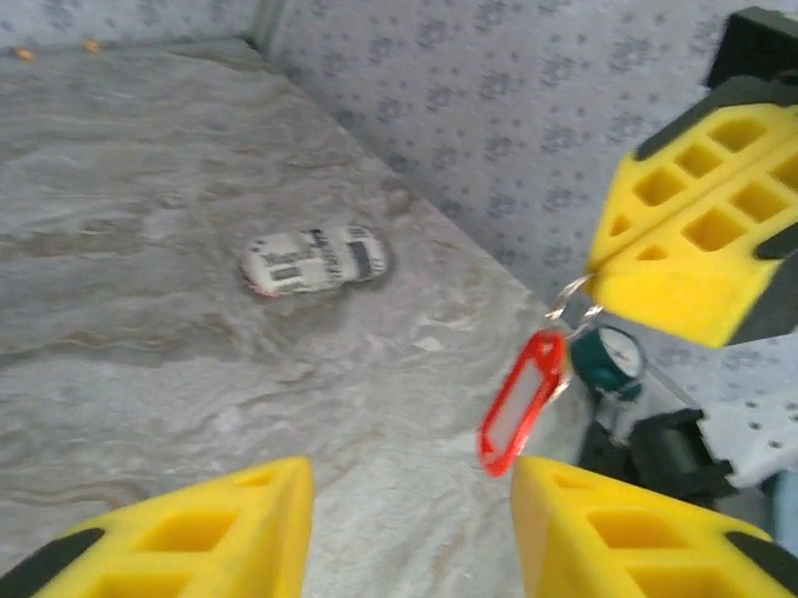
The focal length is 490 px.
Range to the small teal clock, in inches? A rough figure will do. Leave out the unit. 24
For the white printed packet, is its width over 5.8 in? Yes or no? no
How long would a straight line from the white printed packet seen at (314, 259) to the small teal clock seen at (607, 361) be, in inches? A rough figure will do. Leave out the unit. 15
